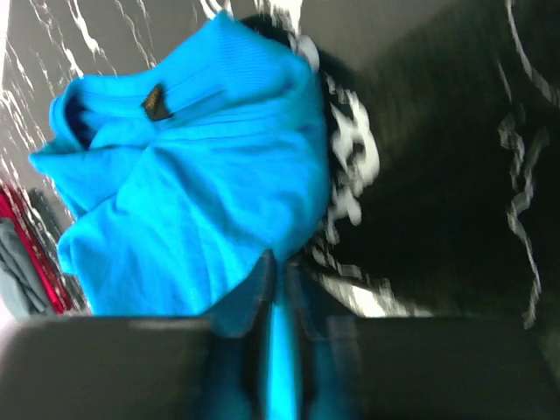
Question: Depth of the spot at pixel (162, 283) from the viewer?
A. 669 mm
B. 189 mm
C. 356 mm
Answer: B

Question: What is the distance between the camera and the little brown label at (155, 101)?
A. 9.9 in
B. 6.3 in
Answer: B

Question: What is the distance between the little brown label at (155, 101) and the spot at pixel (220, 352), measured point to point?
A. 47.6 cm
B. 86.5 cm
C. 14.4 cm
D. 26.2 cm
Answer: C

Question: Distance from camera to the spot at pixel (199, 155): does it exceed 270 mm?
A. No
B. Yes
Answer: A

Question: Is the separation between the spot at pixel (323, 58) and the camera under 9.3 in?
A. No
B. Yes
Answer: B

